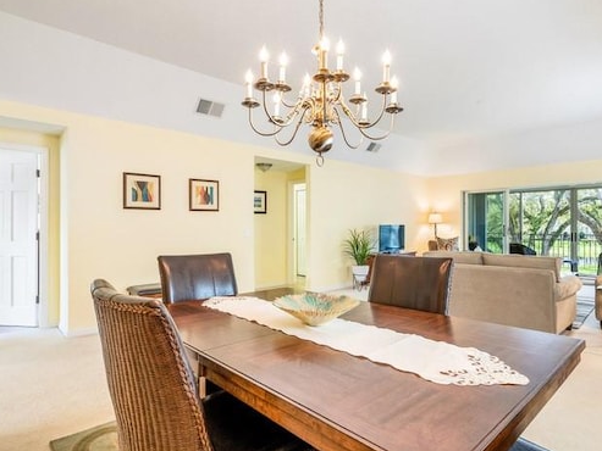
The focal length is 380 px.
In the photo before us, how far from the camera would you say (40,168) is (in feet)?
13.8

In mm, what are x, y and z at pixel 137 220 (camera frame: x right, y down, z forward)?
(-1864, -63, 4345)

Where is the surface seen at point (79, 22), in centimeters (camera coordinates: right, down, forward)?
(-178, -164, 308)

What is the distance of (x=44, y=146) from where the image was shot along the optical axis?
4.20m

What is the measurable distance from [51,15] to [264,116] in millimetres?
2444

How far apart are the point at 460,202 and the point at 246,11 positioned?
21.2 feet

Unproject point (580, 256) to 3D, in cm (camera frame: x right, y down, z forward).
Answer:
(511, 57, 670)

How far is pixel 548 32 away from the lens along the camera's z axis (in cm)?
324

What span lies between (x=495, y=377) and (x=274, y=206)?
620 centimetres

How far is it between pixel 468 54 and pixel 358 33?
4.02 ft

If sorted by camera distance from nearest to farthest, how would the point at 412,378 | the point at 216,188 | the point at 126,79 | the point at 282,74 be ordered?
the point at 412,378
the point at 282,74
the point at 126,79
the point at 216,188

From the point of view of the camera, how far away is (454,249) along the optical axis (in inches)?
309

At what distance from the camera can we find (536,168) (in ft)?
22.6

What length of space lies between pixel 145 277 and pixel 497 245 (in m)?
6.73

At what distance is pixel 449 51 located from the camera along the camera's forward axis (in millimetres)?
3593

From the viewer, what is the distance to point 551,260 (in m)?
3.46

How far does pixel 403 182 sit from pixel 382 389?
24.0 ft

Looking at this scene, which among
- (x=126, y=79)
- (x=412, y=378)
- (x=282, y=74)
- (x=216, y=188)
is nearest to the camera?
(x=412, y=378)

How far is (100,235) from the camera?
161 inches

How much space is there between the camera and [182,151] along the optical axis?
466 centimetres

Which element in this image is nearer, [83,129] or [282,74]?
[282,74]

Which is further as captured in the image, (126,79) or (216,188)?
(216,188)

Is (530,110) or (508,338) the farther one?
(530,110)
